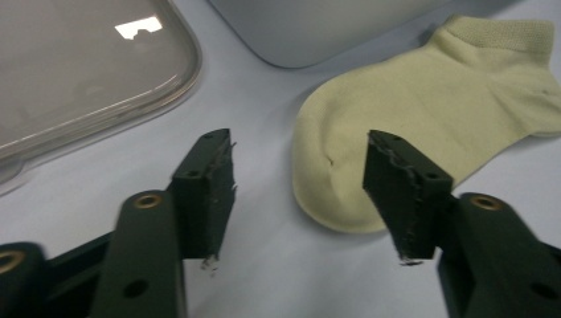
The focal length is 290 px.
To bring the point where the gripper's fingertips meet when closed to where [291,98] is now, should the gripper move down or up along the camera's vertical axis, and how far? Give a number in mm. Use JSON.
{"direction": "up", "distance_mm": 41}

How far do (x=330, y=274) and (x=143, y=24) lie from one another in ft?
0.57

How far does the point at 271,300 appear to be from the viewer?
0.11m

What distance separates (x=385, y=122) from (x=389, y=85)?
0.03 metres

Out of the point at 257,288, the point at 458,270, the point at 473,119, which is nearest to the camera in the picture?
the point at 458,270

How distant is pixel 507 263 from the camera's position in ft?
0.17

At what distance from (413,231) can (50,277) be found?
8.7cm

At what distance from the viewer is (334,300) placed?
0.12m

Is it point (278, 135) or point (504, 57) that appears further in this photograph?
point (504, 57)

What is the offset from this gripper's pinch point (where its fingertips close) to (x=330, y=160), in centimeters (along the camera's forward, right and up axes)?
(2.4, 1.4, 0.7)

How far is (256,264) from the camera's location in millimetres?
120

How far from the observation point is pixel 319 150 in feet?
0.40

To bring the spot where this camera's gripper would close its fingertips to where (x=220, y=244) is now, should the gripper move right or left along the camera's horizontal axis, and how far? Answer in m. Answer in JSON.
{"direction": "left", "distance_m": 0.028}

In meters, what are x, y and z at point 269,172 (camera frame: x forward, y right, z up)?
(0.140, -0.006, -0.007)

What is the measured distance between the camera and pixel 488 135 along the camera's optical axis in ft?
0.53

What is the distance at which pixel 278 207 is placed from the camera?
0.433 ft

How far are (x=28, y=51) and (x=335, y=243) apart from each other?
0.617ft

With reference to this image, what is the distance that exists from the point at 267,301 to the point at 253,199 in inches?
1.70

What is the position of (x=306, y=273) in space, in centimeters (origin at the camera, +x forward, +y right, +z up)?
(12.0, 1.1, -4.8)

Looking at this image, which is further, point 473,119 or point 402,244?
point 473,119

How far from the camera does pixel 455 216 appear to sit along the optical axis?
0.229ft

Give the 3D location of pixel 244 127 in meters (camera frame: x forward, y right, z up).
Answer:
(0.150, -0.019, 0.016)

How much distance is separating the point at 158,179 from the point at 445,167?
0.470ft

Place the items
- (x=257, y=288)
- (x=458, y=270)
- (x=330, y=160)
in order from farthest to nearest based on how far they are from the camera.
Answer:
(x=330, y=160)
(x=257, y=288)
(x=458, y=270)

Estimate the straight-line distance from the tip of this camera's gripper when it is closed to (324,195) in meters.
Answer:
0.01

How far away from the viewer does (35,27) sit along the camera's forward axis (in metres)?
0.16

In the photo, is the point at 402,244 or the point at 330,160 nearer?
the point at 402,244
